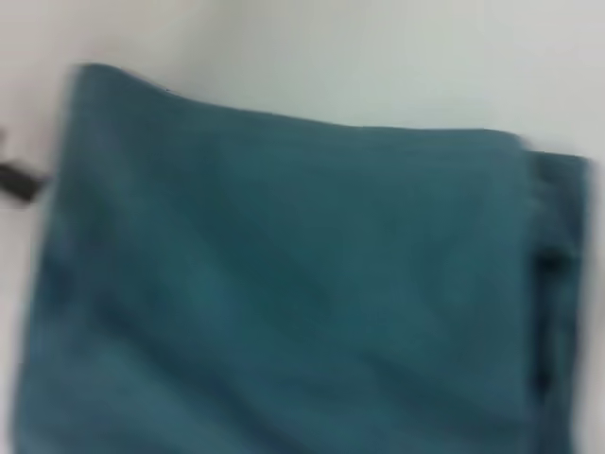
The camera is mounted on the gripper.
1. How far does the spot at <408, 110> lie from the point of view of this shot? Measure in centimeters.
about 31 centimeters
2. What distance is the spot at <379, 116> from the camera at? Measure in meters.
about 0.31 meters
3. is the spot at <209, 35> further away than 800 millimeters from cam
no
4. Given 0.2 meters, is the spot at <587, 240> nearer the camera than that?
no
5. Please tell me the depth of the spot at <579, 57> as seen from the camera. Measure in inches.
about 12 inches
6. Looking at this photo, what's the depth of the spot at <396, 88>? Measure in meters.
about 0.32 meters
